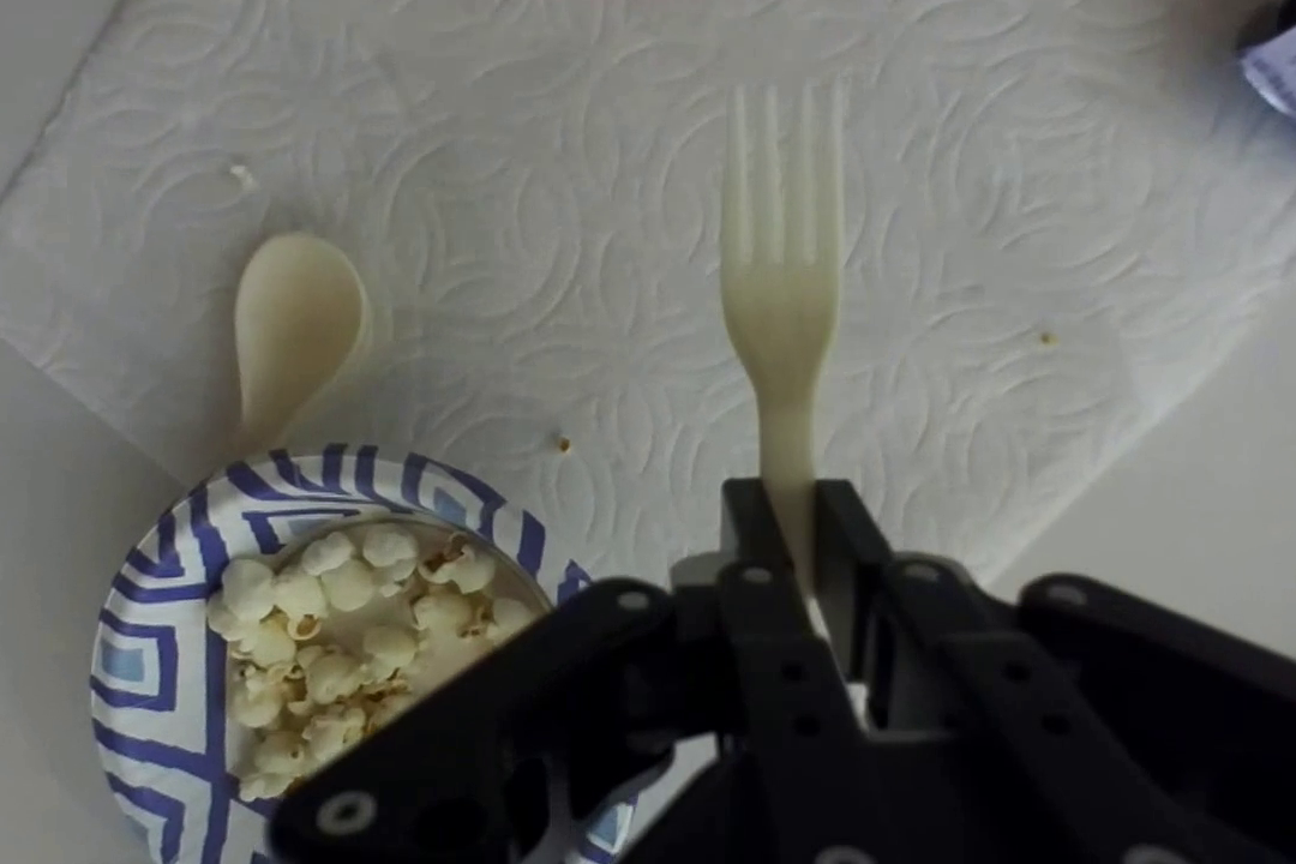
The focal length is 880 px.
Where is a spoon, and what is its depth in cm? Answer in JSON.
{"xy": [298, 311], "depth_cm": 23.6}
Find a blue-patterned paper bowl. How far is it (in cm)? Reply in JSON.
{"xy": [131, 661], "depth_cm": 23.3}
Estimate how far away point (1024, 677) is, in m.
0.098
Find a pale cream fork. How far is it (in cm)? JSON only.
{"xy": [784, 299], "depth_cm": 17.5}
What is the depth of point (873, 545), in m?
0.142
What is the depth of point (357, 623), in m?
0.255
